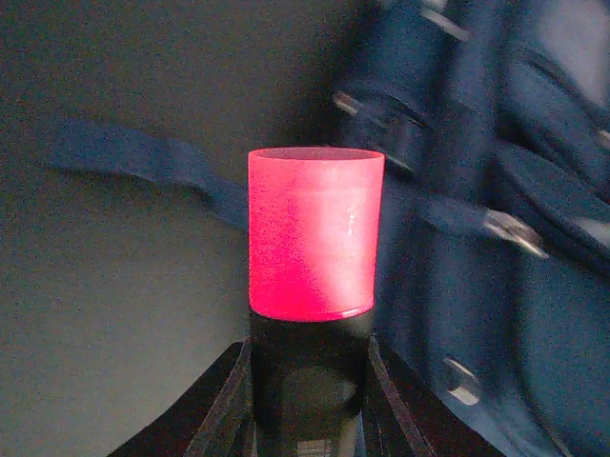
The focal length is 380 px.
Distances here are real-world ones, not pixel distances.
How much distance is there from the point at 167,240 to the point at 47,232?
57mm

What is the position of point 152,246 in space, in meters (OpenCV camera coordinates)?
(-0.085, 0.008, 0.205)

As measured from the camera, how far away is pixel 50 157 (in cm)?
18.4

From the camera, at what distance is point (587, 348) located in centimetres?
14.2

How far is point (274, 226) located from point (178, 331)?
161mm

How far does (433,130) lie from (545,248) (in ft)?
0.268

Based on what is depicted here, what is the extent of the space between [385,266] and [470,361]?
5.5 centimetres

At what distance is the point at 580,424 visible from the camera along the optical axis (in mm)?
139

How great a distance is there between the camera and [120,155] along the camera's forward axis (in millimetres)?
197

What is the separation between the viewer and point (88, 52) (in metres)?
0.194

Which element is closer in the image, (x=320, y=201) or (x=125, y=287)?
(x=320, y=201)

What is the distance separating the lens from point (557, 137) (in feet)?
0.753

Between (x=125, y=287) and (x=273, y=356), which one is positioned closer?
(x=273, y=356)

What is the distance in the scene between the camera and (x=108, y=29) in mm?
199

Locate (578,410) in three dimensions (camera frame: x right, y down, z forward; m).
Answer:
(0.103, 0.068, 0.139)

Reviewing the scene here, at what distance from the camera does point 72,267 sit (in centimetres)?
18.7

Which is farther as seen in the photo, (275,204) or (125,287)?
(125,287)

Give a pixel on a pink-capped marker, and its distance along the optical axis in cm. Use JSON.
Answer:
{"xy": [315, 233], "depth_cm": 7.3}
